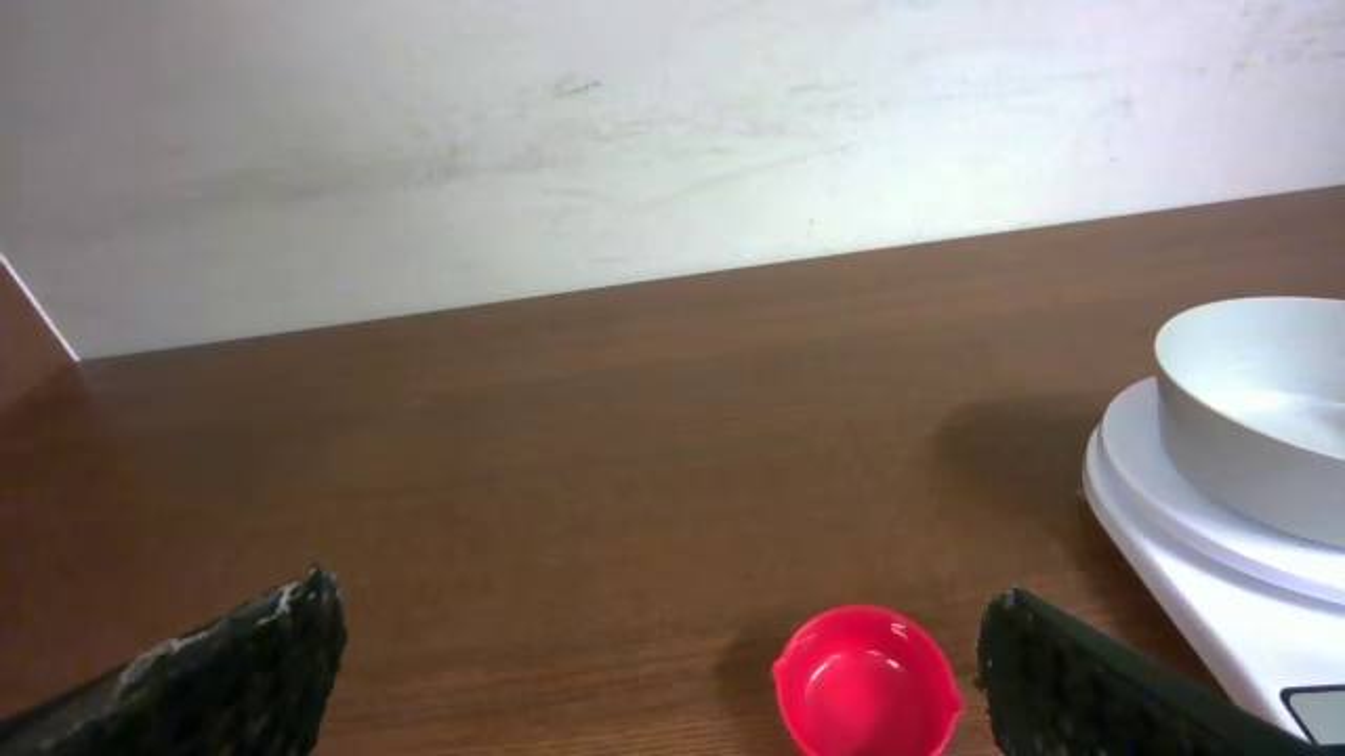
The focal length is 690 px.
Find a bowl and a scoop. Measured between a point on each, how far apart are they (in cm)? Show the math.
Bowl: at (1249, 349), depth ≈ 29.9 cm
Scoop: at (866, 689), depth ≈ 24.4 cm
Difference across the image ≈ 22.3 cm
Depth difference = 29.9 − 24.4 = 5.5 cm
Straight-line distance = √(difference across the image² + depth difference²) = √(22.3² + 5.5²) = 23.0 cm
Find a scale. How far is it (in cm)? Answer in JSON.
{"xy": [1245, 580], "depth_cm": 24.6}
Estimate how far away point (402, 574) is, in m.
0.343
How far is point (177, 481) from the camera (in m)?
0.441
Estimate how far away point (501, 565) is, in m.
0.340
